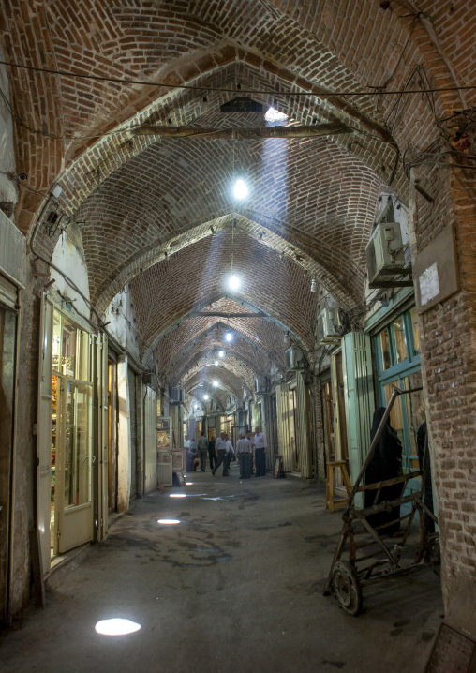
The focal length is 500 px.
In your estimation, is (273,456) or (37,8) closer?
(37,8)

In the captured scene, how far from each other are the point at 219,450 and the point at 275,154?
44.0 feet

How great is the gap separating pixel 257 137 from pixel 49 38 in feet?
8.62

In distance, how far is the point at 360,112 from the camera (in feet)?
18.0

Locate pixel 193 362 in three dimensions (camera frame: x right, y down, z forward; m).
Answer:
(-2.14, 1.24, 24.09)

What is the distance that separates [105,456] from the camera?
7754 millimetres

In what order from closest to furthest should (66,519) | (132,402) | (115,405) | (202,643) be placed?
(202,643), (66,519), (115,405), (132,402)

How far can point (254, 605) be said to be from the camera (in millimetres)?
4395

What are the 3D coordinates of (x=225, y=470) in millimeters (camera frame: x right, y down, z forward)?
(-487, 5143, 19328)

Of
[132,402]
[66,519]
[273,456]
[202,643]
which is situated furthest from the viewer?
[273,456]

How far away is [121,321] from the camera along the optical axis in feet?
34.2

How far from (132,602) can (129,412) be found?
6.79 m

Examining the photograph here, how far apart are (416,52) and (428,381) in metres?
2.80

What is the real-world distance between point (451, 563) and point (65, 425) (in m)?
4.51

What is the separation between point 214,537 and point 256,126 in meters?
6.61

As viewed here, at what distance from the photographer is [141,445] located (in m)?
12.2

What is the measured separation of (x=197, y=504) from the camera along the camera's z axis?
10.8m

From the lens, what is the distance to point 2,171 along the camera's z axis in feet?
15.1

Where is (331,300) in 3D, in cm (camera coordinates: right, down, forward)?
(207, -80, 1114)

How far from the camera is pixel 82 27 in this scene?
4.99m

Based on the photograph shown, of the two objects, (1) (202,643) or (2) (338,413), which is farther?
(2) (338,413)

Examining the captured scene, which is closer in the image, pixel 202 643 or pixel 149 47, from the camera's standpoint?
pixel 202 643

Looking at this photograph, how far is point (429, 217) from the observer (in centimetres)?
439
